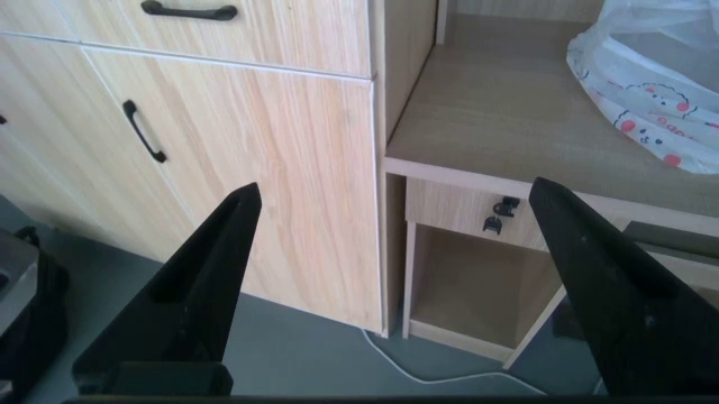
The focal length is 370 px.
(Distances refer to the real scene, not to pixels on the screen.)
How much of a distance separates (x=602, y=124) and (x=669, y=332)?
1.754 feet

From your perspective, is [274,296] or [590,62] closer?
[590,62]

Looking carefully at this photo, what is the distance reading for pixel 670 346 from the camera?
0.071 metres

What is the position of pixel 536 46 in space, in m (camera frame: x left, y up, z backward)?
(-0.308, 0.283, -0.635)

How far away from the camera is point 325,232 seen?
0.656m

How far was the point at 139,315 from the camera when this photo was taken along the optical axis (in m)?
0.079

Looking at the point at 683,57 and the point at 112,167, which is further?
the point at 112,167

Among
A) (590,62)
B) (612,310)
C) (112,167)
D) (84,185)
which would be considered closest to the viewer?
(612,310)

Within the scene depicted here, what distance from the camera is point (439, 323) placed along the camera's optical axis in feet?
2.945

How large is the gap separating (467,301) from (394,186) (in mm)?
491

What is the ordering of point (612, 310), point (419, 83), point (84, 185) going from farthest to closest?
point (84, 185)
point (419, 83)
point (612, 310)

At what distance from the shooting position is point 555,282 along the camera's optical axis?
655mm

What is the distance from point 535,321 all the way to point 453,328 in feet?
0.692

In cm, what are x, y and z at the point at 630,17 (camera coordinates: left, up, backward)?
(-36.5, 25.8, -49.1)

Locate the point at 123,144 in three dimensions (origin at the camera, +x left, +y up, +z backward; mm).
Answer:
(421, 116, -653)

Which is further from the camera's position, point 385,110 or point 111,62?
point 111,62

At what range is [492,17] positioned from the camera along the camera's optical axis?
0.708m

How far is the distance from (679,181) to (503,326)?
0.545 metres

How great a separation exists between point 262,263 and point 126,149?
1.137 ft

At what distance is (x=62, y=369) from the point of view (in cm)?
95.9

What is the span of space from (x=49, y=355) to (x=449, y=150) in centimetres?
113.8

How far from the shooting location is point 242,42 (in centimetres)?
42.4

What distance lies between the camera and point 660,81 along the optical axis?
1.412ft
